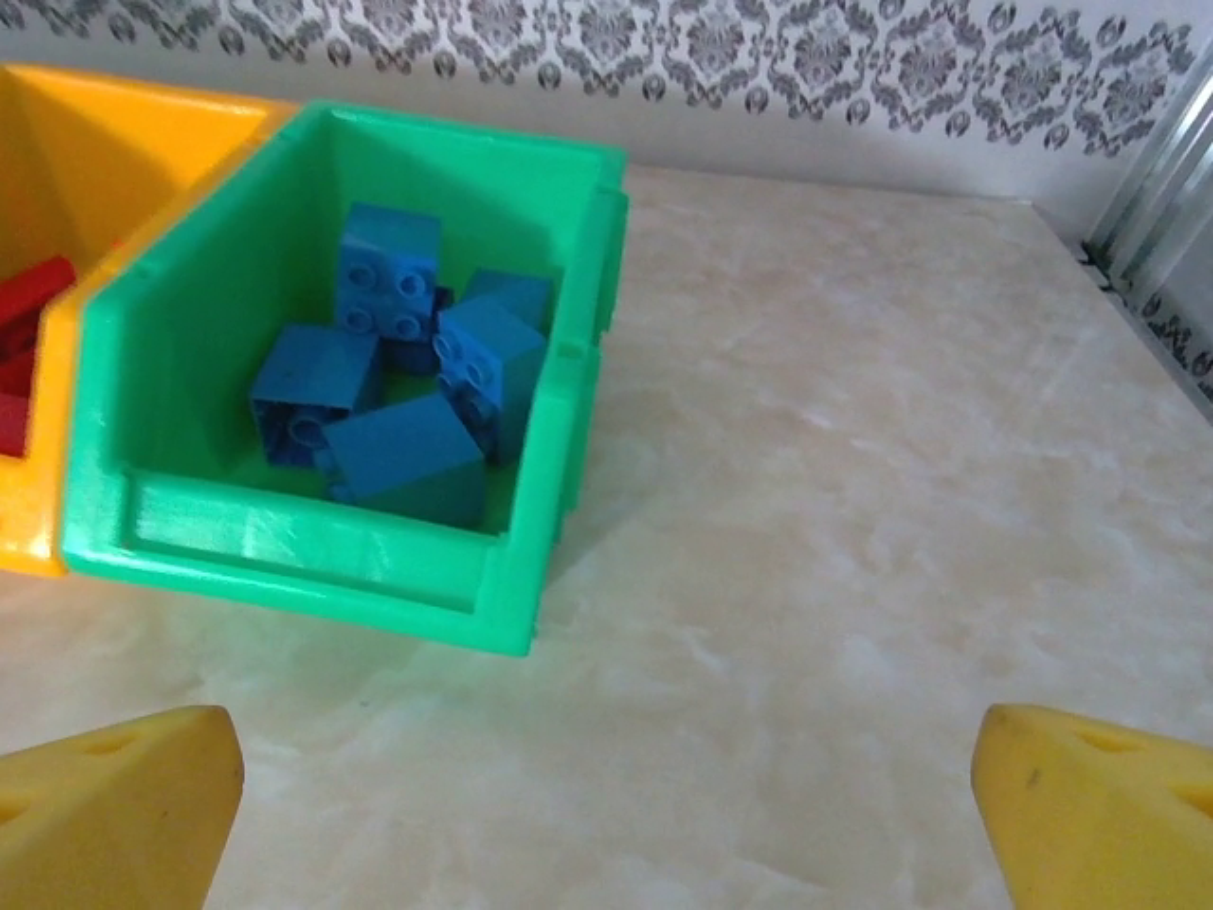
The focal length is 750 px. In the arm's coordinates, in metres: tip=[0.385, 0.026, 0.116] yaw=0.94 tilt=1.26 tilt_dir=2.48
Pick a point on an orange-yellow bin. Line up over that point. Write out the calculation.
Orange-yellow bin: pixel (116, 173)
Going straight down, the gripper lands: below the picture
Offset right in the picture ≈ -0.190 m
Offset up in the picture ≈ 0.249 m
Picture right, in the arm's axes = (cos(yaw), sin(yaw)) = (cos(0.94), sin(0.94)) = (0.590, 0.808)
Picture up, in the arm's axes = (-sin(yaw), cos(yaw)) = (-0.808, 0.590)
Move = offset right * picture right + offset up * picture up = -0.190 * (0.590, 0.808) + 0.249 * (-0.808, 0.590) = (-0.313, -0.007) m
Goal = tip + move = (0.385, 0.026) + (-0.313, -0.007) = (0.072, 0.019) m
Distance to move = sqrt((-0.313)^2 + (-0.007)^2) = 0.313 m
Lined up to begin with (within 0.02 m)? 0.313 >= 0.02, so no
